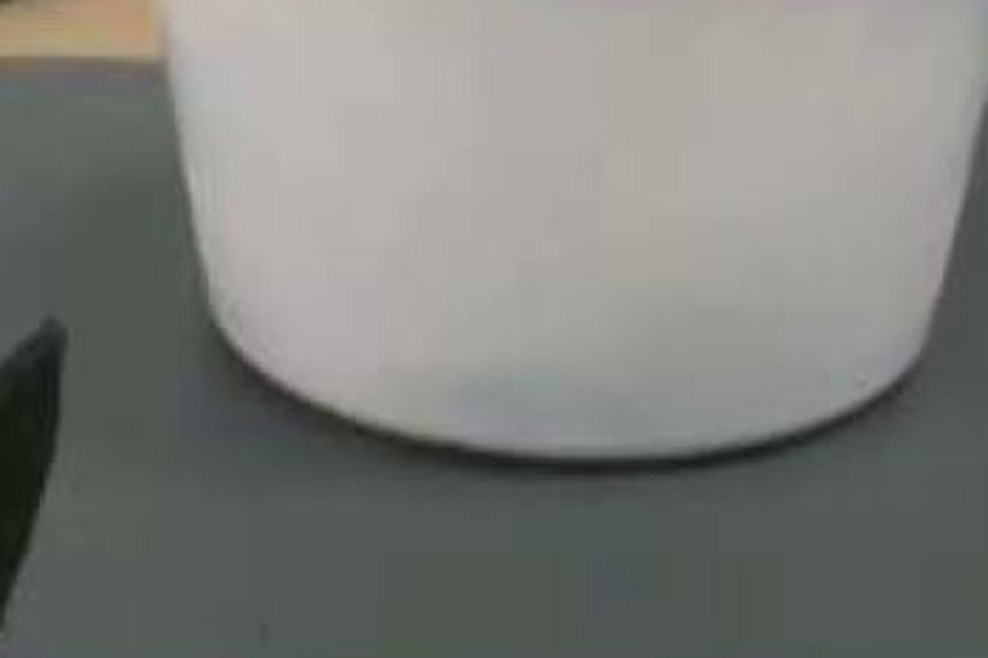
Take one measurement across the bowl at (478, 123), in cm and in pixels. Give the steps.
Physical size: about 18.4 cm
Edges: (173, 114), (975, 139)
Size in the image = sqrt((975 - 173)^2 + (139 - 114)^2) = 802 px
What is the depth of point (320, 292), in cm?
30.1
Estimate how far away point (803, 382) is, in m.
0.310
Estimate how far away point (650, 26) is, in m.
0.266
